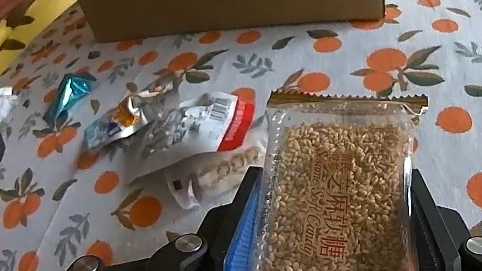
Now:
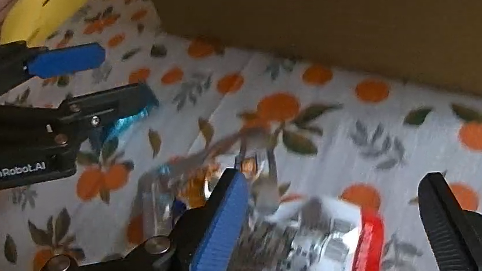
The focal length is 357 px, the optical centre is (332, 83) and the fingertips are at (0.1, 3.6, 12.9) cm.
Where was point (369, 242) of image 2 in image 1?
[242, 110]
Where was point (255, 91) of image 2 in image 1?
[166, 57]
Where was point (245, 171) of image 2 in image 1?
[155, 91]
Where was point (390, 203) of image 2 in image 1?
[261, 93]
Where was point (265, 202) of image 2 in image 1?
[170, 104]
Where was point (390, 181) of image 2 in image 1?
[262, 82]
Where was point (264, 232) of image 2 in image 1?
[168, 114]
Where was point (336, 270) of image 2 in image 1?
[217, 124]
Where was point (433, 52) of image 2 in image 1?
out of view
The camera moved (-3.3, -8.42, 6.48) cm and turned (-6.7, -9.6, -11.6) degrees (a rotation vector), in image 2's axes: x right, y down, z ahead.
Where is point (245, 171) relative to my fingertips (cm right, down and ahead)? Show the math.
Match in image 1: (155, 91)
Lens distortion: large, but it mostly cancels out here
With the camera's turn undone = (155, 91) rotated by (6.7, 9.6, 11.6) degrees = (229, 22)
Disparity in y = 22 - 171 = -149 px
Pixels from centre = 22 - 83 = -61 px
Depth = (focal length · move down - pixels from centre · move ahead) / disparity = (357 · (-8.42) - (-61) · 6.48) / (-149) = (-3005.94 - (-395.28)) / (-149) = -2610.66 / (-149) = 17.5 cm
Right of the camera ≈ -4.5 cm
Down from the camera ≈ 4.5 cm
From the fingertips = (right, down, depth) - fingertips = (-4.5, 4.5, 17.5) - (0.1, 3.6, 12.9) = (-4.6, 0.9, 4.6) cm
Is that point where the fingertips would close? no
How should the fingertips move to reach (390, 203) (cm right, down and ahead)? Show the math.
Match in image 1: (261, 93)
Lens distortion: small
With the camera's turn undone = (261, 93) rotated by (6.7, 9.6, 11.6) degrees = (325, 43)
Disparity in y = 43 - 203 = -160 px
Pixels from centre = 43 - 83 = -40 px
Depth = (focal length · move down - pixels from centre · move ahead) / disparity = (357 · (-8.42) - (-40) · 6.48) / (-160) = (-3005.94 - (-259.2)) / (-160) = -2746.74 / (-160) = 17.2 cm
Right of the camera ≈ 2.9 cm
Down from the camera ≈ 6.1 cm
From the fingertips = (right, down, depth) - fingertips = (2.9, 6.1, 17.2) - (0.1, 3.6, 12.9) = (2.8, 2.5, 4.3) cm
Is that point where the fingertips would close? no
